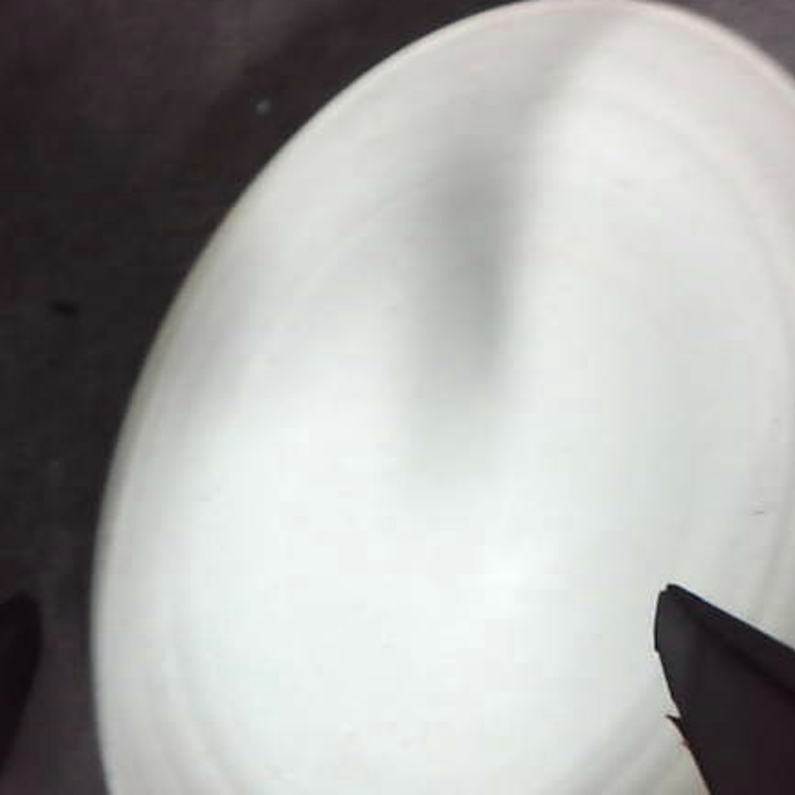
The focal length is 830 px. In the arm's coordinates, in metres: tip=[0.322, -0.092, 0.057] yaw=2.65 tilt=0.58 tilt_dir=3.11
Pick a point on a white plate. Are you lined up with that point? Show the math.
White plate: at (531, 349)
Where the gripper would land: (253, 553)
Error right in the image ≈ 0.066 m
Error up in the image ≈ 0.036 m
Image right, in the arm's axes = (cos(yaw), sin(yaw)) = (cos(2.65), sin(2.65)) = (-0.882, 0.472)
Image up, in the arm's axes = (-sin(yaw), cos(yaw)) = (-0.472, -0.882)
Move = error right × image right + error up × image up = 0.066 × (-0.882, 0.472) + 0.036 × (-0.472, -0.882) = (-0.075, -0.001) m
Target = tip + move = (0.322, -0.092) + (-0.075, -0.001) = (0.247, -0.093) m
Length of the move = √((-0.075)² + (-0.001)²) = 0.075 m
Lined up (within 0.02 m)? 0.075 ≥ 0.02, so no
